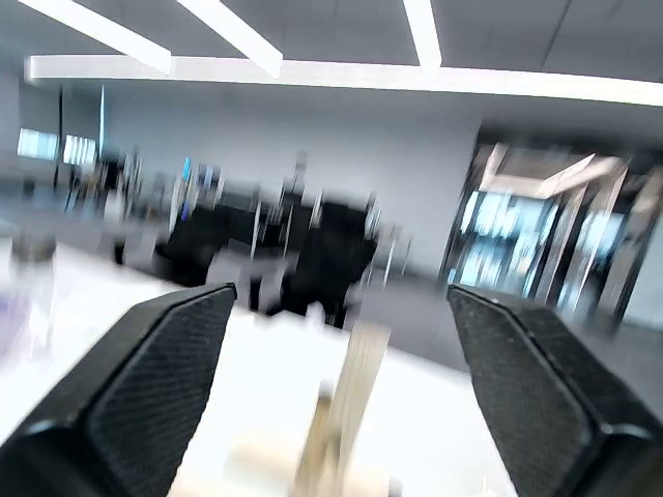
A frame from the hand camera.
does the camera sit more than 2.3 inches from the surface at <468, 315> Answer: Yes
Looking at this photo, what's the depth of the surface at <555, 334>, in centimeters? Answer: 6.1 centimeters
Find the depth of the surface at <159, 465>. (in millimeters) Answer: 60 millimeters
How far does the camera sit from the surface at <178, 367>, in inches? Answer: 2.6 inches
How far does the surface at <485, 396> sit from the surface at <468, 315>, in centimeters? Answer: 2.0 centimeters
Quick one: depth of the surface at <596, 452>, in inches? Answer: 1.8 inches
